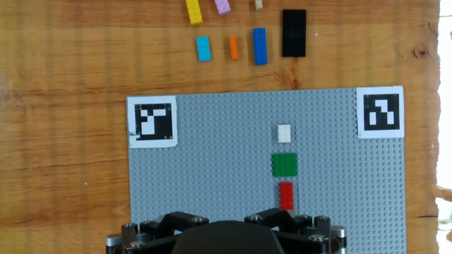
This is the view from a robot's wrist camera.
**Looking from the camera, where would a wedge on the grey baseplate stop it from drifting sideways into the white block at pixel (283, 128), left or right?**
right

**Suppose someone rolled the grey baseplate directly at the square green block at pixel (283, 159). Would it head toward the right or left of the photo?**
right

